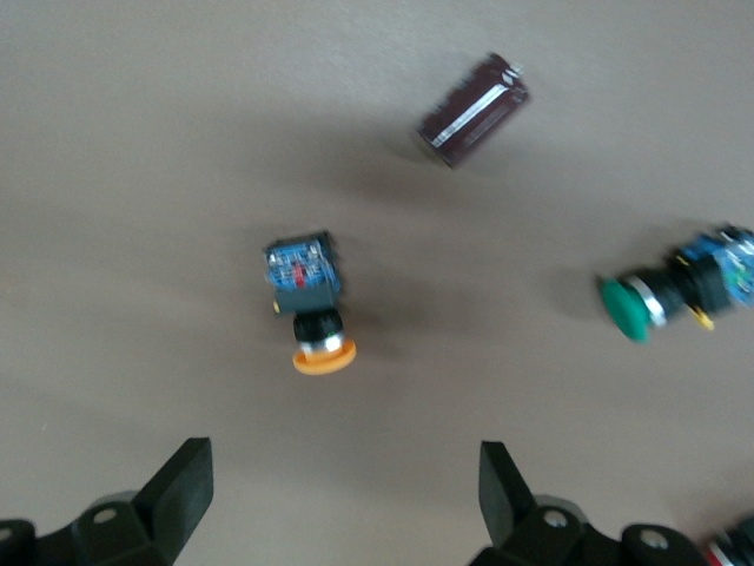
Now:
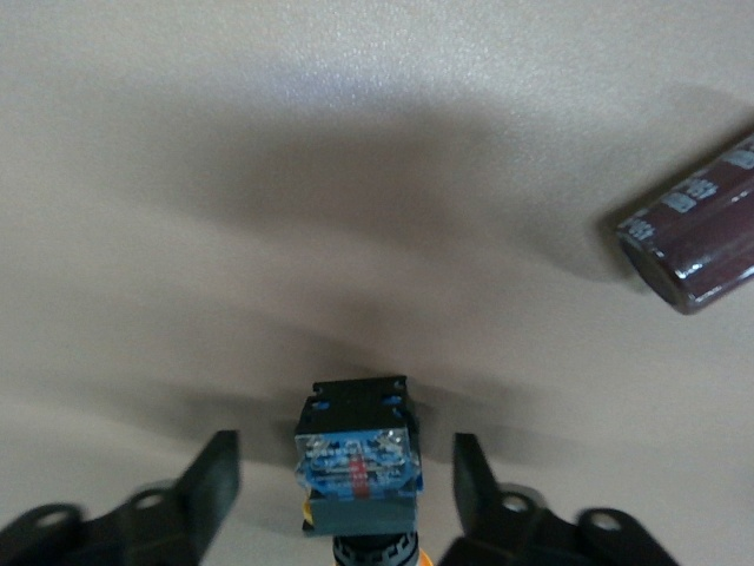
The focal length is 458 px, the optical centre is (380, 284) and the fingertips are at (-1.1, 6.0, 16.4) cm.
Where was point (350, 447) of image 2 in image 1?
[292, 258]
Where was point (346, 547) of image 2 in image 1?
[298, 321]
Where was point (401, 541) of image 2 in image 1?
[329, 314]
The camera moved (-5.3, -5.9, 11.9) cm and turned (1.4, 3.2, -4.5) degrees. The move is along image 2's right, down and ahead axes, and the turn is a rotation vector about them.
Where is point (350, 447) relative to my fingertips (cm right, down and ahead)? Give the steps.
In image 1: (292, 258)
Lens distortion: small
Without the rotation = (292, 258) rotated by (-1.4, -3.2, 4.5) degrees = (267, 261)
Shift in y = 261 - 447 = -186 px
Pixels from centre = 261 - 284 = -23 px
Depth = (focal length * move down - pixels from centre * move ahead) / shift = (458 * (-5.9) - (-23) * 11.9) / (-186) = (-2702.2 - (-273.7)) / (-186) = -2428.5 / (-186) = 13.1 cm
Right of the camera = (x - centre x) * depth / focal length = (350 - 380) * 13.1 / 458 = -0.9 cm
Down from the camera = (y - centre y) * depth / focal length = (447 - 284) * 13.1 / 458 = 4.7 cm
Offset = (right, down, depth) - fingertips = (-0.9, 4.7, 13.1) - (-1.1, 6.0, 16.4) = (0.2, -1.3, -3.3) cm
Between the fingers? maybe
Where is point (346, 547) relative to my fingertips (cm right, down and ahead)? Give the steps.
In image 1: (298, 321)
Lens distortion: small
Without the rotation = (298, 321) rotated by (-1.4, -3.2, 4.5) degrees = (268, 325)
Shift in y = 325 - 547 = -222 px
Pixels from centre = 325 - 284 = 41 px
Depth = (focal length * move down - pixels from centre * move ahead) / shift = (458 * (-5.9) - 41 * 11.9) / (-222) = (-2702.2 - 487.9) / (-222) = -3190.1 / (-222) = 14.4 cm
Right of the camera = (x - centre x) * depth / focal length = (346 - 380) * 14.4 / 458 = -1.1 cm
Down from the camera = (y - centre y) * depth / focal length = (547 - 284) * 14.4 / 458 = 8.3 cm
Offset = (right, down, depth) - fingertips = (-1.1, 8.3, 14.4) - (-1.1, 6.0, 16.4) = (0.0, 2.3, -2.0) cm
Between the fingers? no
